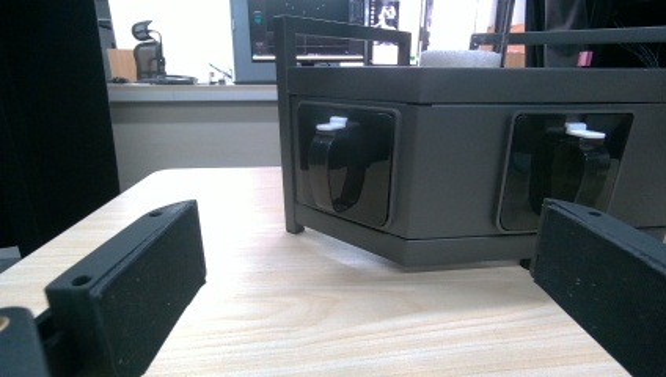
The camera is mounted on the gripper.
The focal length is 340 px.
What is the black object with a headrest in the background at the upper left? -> An office chair
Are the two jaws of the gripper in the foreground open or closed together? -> Open, with a gap between them
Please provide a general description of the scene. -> A dark grey, angular unit with glossy black front panels and a raised rail along its top stands on a light wood-grain table. Two black gripper jaws extend into the foreground from either side. Behind the table is an indoor workspace with a monitor and bright windows.
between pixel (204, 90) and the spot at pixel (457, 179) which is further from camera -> Pixel (204, 90), by depth.
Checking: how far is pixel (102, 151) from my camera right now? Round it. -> Roughly 120 centimeters.
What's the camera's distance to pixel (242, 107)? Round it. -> About 157 centimeters from the camera.
